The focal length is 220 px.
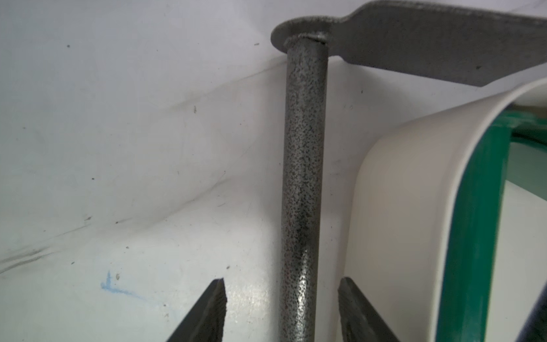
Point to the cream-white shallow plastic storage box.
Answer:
(407, 203)

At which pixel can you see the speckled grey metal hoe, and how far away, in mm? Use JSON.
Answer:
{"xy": [302, 170], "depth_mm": 115}

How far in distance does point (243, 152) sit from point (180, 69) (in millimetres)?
57

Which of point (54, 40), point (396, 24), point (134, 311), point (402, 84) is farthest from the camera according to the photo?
point (402, 84)

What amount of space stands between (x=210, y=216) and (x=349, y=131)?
0.102m

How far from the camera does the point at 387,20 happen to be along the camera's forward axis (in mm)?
87

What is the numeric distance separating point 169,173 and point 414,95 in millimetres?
169

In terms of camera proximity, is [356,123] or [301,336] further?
[356,123]

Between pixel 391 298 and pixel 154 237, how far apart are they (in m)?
0.123

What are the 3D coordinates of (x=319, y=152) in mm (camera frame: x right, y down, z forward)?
(25, -9, 116)

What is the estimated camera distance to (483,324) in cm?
10.4

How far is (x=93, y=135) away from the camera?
11.8 cm

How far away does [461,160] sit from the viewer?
0.070 m

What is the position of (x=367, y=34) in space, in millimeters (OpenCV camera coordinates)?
(43, -59, 99)

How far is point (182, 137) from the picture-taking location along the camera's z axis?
126 mm

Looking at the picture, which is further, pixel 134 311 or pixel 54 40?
pixel 134 311

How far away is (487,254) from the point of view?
0.331ft

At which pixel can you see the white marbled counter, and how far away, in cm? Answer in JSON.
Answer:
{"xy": [85, 135], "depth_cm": 11.7}

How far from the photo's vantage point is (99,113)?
0.117m

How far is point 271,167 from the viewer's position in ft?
0.453
